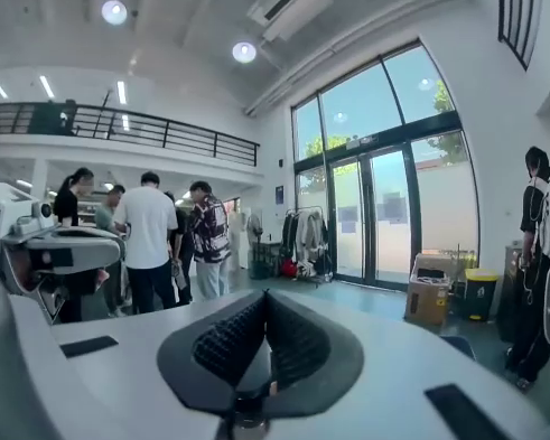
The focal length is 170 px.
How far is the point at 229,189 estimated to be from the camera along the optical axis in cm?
606.6

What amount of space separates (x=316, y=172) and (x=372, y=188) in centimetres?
151.3

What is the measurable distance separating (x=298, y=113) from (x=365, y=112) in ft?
7.234

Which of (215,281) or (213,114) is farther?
(213,114)

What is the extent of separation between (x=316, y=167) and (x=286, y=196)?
3.657 feet

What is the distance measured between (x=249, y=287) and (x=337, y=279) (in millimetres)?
1996

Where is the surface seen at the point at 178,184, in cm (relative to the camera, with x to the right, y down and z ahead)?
(-311.1, -113.4, 491.9)

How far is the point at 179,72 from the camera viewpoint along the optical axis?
3591 millimetres

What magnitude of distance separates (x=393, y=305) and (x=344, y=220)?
1948 millimetres

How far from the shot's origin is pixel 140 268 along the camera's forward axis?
134.1 centimetres

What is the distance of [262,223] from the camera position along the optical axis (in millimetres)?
5387

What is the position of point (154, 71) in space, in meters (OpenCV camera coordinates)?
(-3.448, -4.250, 3.149)

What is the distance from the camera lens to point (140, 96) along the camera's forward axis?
10.630 feet

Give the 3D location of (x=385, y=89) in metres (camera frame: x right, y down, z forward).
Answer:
(2.374, -2.691, 2.634)

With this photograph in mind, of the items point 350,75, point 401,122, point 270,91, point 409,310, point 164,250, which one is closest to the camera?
point 164,250

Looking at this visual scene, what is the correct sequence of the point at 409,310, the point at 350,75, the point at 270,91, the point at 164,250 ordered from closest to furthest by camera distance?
1. the point at 164,250
2. the point at 409,310
3. the point at 350,75
4. the point at 270,91

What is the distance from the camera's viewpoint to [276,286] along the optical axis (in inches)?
144.35

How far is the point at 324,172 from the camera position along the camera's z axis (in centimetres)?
391.3

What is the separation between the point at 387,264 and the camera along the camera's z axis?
2876 millimetres

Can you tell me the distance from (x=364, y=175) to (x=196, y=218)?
10.478 ft

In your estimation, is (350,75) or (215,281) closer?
(215,281)

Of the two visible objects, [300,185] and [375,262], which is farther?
[300,185]

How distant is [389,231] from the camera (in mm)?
2859
